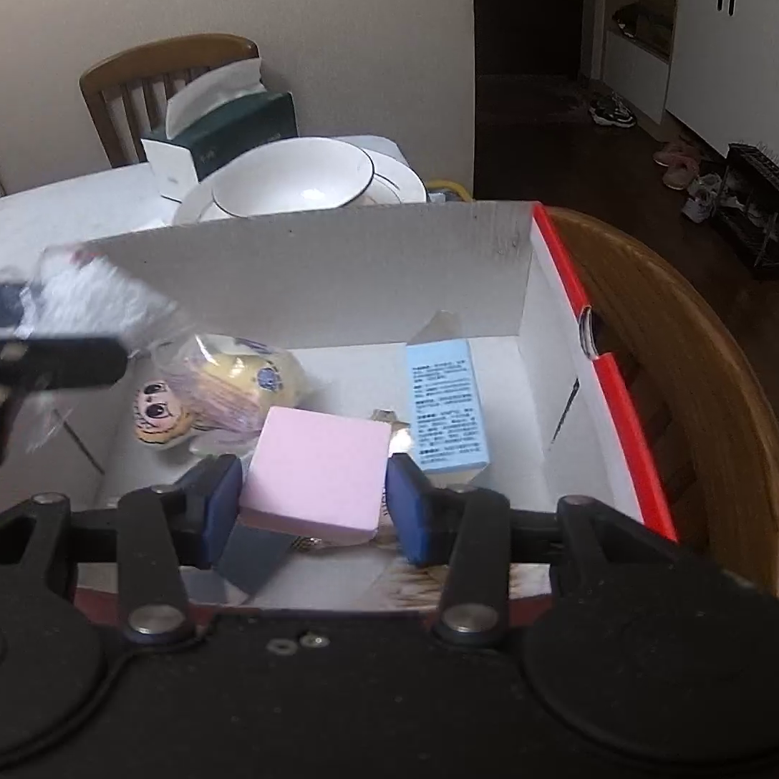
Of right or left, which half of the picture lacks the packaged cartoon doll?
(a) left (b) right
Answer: (b) right
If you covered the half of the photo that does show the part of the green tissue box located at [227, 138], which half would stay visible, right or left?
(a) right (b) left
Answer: (a) right
